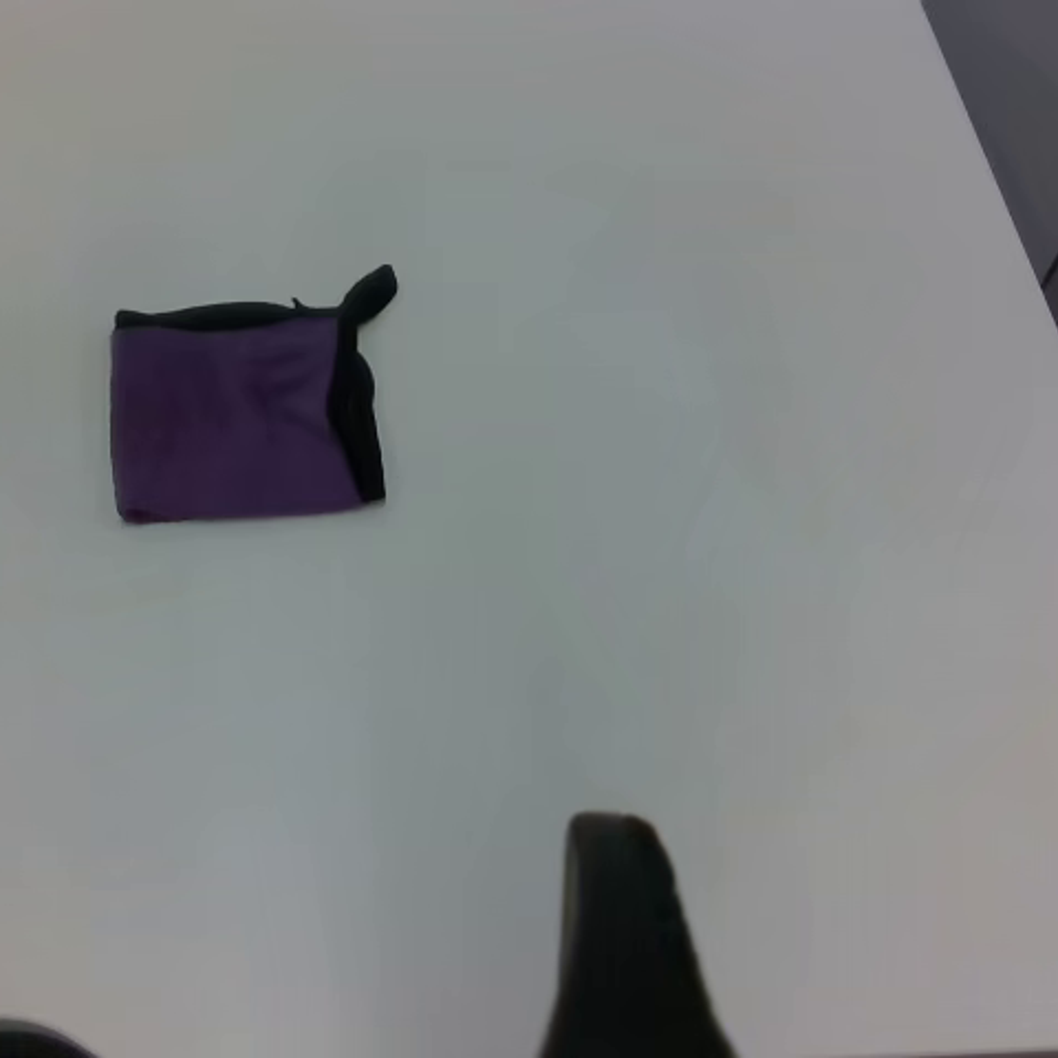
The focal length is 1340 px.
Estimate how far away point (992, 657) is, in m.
0.513
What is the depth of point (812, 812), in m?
0.482
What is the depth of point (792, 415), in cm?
57.8
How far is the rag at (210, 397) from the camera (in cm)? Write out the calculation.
Real size ≈ 11.3 cm
Edges: (112, 403), (374, 389)
Size in pixels = √((374 − 112)² + (403 − 389)²) = 262 px
Distance = focal length × real size ÷ size in pixels = 1340 × 11.3 ÷ 262 = 57.8 cm
